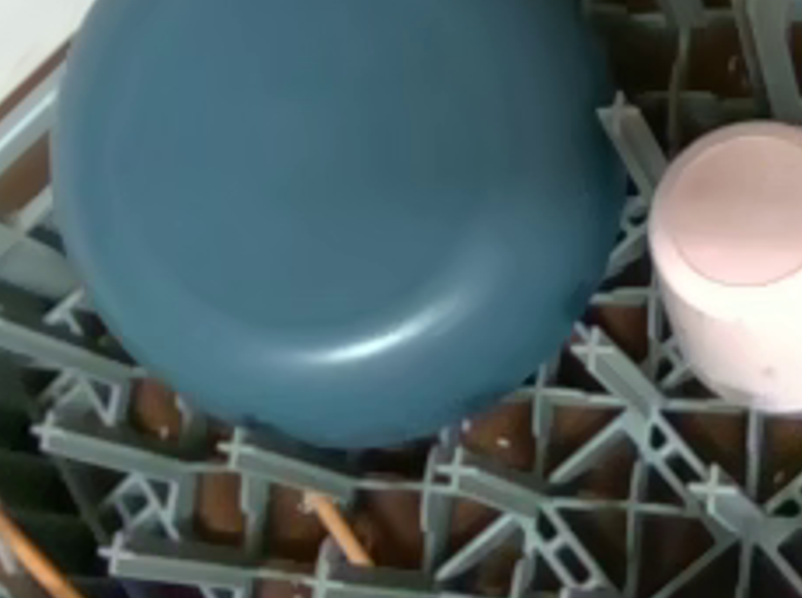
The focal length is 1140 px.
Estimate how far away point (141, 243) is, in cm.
36.0
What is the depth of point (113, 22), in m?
0.363
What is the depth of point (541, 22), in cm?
35.3
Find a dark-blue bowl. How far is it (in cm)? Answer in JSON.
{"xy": [327, 138], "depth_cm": 35.2}
